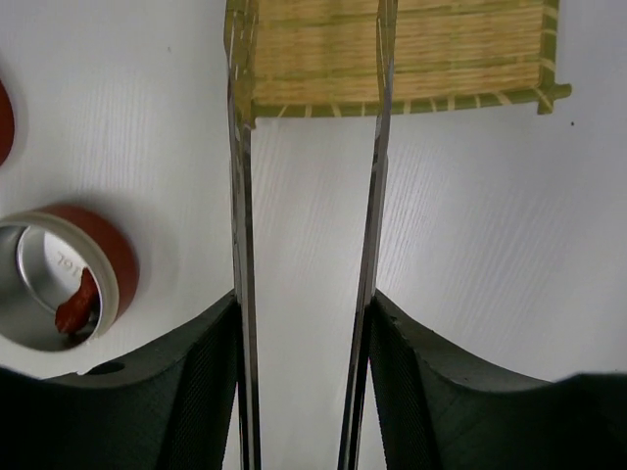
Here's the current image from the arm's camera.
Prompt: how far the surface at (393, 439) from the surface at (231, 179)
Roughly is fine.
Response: ~25 cm

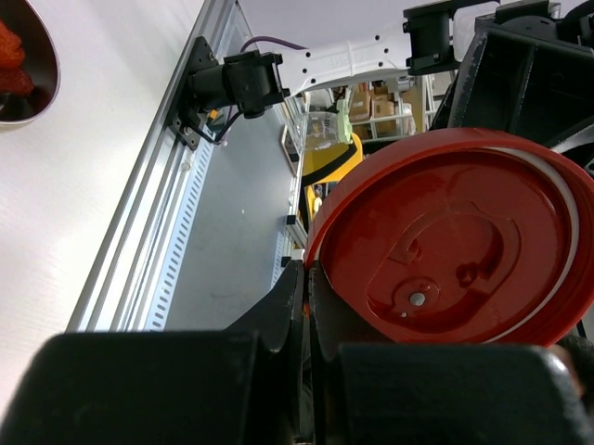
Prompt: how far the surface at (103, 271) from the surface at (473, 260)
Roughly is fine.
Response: ~37 cm

